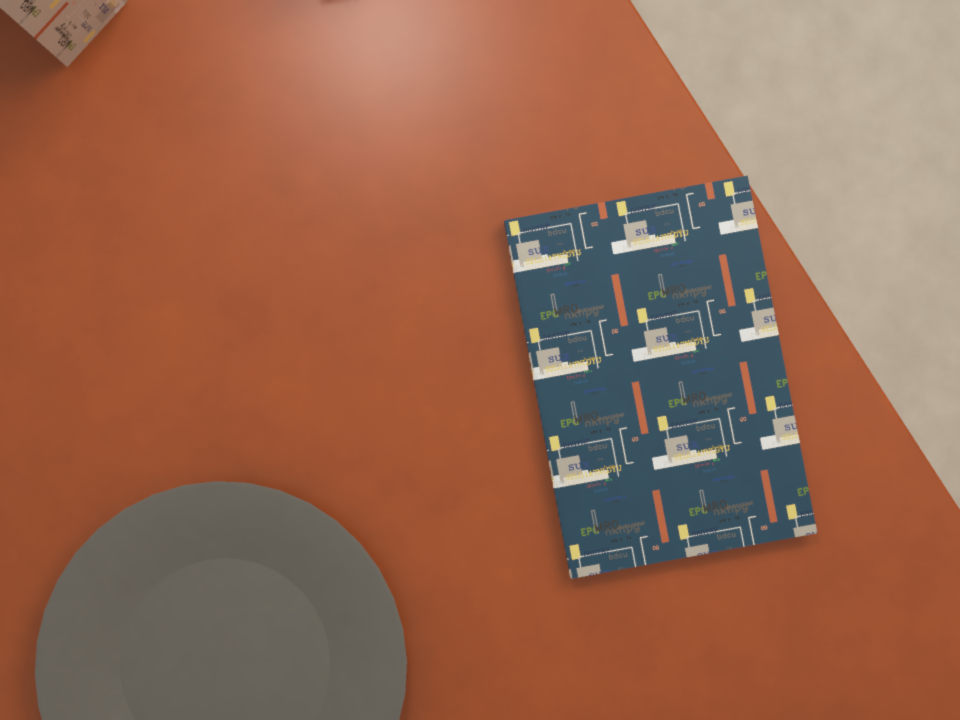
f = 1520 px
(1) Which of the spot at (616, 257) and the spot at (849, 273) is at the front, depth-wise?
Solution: spot at (616, 257)
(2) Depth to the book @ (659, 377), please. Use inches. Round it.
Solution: 39
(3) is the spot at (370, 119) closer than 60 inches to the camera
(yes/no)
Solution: Yes.
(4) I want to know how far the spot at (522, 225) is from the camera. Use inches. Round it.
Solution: 40
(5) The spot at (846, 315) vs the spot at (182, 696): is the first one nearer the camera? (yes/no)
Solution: No.
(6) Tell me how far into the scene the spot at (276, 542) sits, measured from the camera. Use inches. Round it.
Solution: 39
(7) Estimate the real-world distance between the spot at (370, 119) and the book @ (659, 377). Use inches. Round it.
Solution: 10
